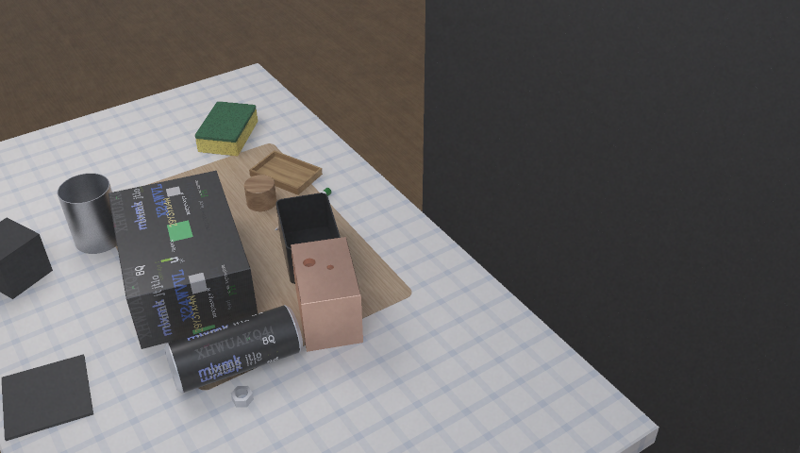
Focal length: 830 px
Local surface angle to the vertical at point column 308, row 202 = 0°
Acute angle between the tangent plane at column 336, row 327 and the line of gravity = 0°
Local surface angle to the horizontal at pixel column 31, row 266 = 90°
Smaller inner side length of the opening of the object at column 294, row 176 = 0.05 m
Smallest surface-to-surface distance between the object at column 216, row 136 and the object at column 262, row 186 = 0.10 m
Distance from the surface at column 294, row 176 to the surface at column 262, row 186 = 0.08 m
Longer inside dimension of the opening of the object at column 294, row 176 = 0.08 m
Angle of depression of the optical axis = 40°
